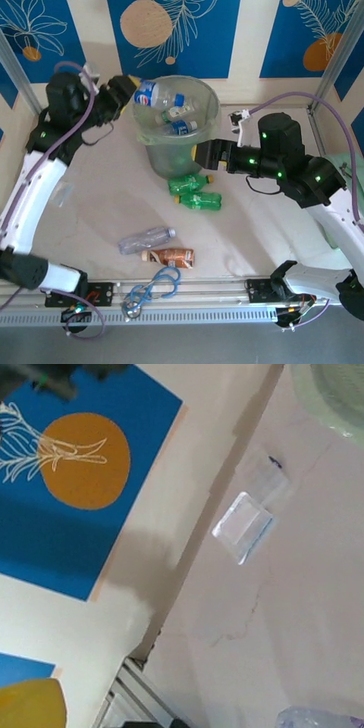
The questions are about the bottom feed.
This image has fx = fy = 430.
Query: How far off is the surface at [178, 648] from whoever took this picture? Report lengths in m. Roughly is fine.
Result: Roughly 0.75 meters from the viewpoint.
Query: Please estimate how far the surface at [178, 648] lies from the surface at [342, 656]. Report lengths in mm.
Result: approx 325 millimeters
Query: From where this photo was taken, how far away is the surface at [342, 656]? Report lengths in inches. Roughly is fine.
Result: 19 inches, roughly.
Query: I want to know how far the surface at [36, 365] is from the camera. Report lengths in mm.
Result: 237 millimeters or so.
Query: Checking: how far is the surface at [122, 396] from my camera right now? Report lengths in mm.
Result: About 755 millimeters.
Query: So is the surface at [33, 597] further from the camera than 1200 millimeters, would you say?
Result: No
